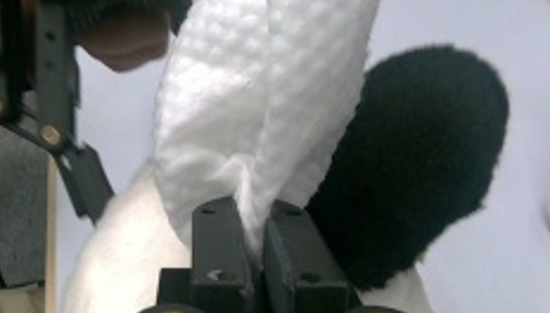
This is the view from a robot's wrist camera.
**Let me know whether the point at 193,60 is farther from the camera than 18 cm.
a. No
b. Yes**
a. No

**Of the two, the point at 34,131 and the white wipe at pixel 273,60, which is closest to the camera?
a. the white wipe at pixel 273,60
b. the point at 34,131**
a. the white wipe at pixel 273,60

**How far is the point at 295,32 from the point at 193,60, in centimetres? Round it.**
2 cm

**Determine the distance from the point at 178,115 to the white wipe at pixel 273,60.
a. 8 cm
b. 2 cm
c. 4 cm**
b. 2 cm

**Is the point at 122,22 in excess of 10 cm from the lens?
a. Yes
b. No**
a. Yes

**Estimate the distance that separates the point at 160,13 and the point at 224,176.
a. 8 cm
b. 5 cm
c. 13 cm**
c. 13 cm

**Quick check: how far is the point at 122,22 from the point at 34,131?
a. 6 cm
b. 3 cm**
a. 6 cm

